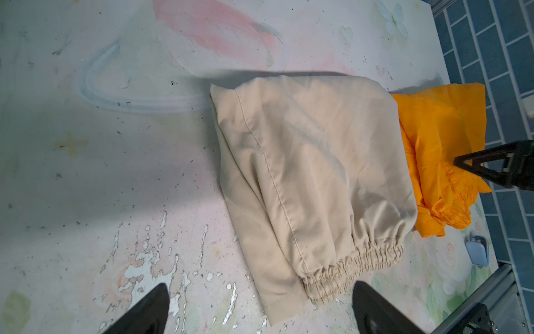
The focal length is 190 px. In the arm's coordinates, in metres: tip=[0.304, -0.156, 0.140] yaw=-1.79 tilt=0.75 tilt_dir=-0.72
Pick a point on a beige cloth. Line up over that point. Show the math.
Beige cloth: pixel (316, 182)
Spot straight below the gripper: (209, 248)
Gap right in the picture ≈ 0.107 m
Gap up in the picture ≈ 0.069 m
Picture right, in the arm's axes = (cos(yaw), sin(yaw)) = (cos(-1.79), sin(-1.79)) = (-0.217, -0.976)
Picture up, in the arm's axes = (-sin(yaw), cos(yaw)) = (0.976, -0.217)
Move = gap right × picture right + gap up × picture up = 0.107 × (-0.217, -0.976) + 0.069 × (0.976, -0.217) = (0.044, -0.119) m
New position = tip + move = (0.304, -0.156) + (0.044, -0.119) = (0.348, -0.275) m
Distance to move = √(0.044² + (-0.119)²) = 0.127 m
Lined up before moving (within 0.02 m)? 0.127 ≥ 0.02, so no
